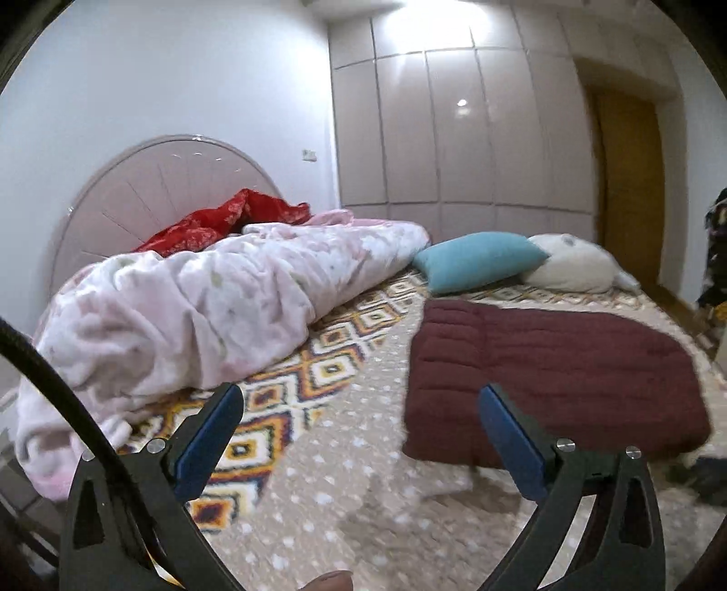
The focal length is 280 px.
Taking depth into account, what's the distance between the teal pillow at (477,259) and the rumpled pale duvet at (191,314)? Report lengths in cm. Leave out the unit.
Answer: 77.8
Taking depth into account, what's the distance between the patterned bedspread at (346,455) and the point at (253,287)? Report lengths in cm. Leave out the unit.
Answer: 37.1
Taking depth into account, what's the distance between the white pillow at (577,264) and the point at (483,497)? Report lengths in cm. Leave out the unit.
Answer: 84.2
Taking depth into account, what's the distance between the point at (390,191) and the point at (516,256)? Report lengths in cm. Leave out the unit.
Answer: 158.1
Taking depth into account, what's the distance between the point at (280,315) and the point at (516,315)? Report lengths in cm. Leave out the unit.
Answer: 46.1
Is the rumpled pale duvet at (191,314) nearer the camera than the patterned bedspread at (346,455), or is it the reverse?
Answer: patterned bedspread
